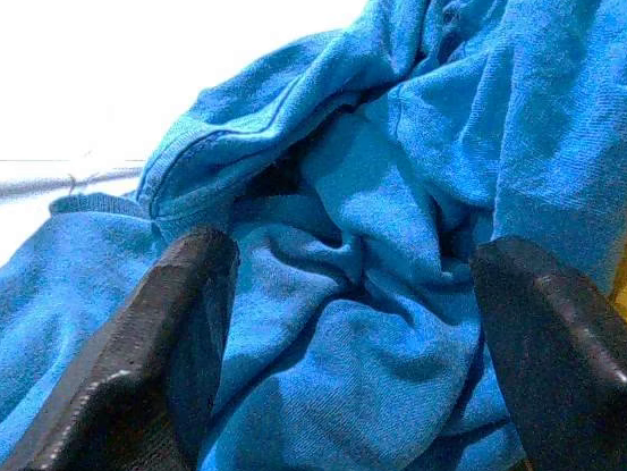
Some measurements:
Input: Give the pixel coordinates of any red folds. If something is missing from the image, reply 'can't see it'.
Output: can't see it
Input: Who is nearer to the camera, point (318, 262) or point (584, 235)?
Output: Point (584, 235)
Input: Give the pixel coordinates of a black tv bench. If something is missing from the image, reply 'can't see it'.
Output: can't see it
